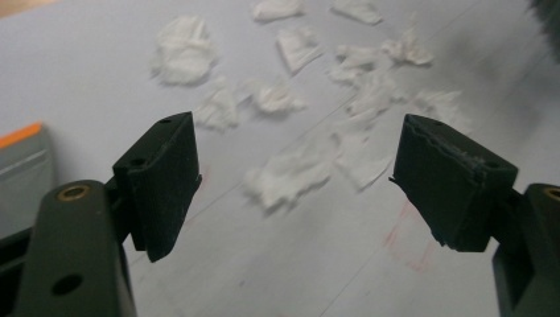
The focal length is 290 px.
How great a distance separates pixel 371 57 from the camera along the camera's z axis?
273mm

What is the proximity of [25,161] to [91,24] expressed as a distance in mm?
162

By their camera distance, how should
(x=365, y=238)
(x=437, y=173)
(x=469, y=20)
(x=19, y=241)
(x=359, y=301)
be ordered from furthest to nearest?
(x=469, y=20) → (x=365, y=238) → (x=359, y=301) → (x=437, y=173) → (x=19, y=241)

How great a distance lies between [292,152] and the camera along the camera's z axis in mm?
212

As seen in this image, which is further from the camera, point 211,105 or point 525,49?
point 525,49

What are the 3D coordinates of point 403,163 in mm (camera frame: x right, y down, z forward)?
(45, 2, 105)

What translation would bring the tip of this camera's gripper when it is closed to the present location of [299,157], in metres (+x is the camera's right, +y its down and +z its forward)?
(0.009, 0.004, 0.102)

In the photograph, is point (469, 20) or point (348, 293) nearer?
point (348, 293)

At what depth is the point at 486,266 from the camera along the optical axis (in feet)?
0.569

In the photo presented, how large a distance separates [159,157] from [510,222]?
92 millimetres

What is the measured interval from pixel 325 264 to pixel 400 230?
0.181ft

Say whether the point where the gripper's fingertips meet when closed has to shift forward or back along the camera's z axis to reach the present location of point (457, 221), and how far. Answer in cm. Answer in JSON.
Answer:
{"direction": "back", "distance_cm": 2.7}

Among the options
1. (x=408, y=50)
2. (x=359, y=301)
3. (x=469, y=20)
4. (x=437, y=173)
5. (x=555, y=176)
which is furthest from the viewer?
(x=469, y=20)

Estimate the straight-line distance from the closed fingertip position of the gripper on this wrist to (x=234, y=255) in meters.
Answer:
0.095

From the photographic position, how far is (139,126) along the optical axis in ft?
0.722

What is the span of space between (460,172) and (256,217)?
0.424 feet

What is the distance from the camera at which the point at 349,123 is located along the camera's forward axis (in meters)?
0.229

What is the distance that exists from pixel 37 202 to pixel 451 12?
0.426 metres

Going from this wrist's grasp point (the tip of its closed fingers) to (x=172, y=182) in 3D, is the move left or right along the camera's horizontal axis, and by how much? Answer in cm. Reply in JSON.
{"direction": "left", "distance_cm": 3.7}

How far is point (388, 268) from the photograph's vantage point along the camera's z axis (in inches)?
6.71

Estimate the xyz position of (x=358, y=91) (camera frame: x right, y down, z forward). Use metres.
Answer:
(0.067, -0.058, 0.247)

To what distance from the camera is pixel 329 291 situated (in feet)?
0.533

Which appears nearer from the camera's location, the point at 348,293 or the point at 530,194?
the point at 530,194

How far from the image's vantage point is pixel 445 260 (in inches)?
6.86

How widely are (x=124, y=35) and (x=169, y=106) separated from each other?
110mm

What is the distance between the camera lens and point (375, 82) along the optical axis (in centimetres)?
25.3

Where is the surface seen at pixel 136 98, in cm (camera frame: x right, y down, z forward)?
(-11.8, -5.0, 23.4)
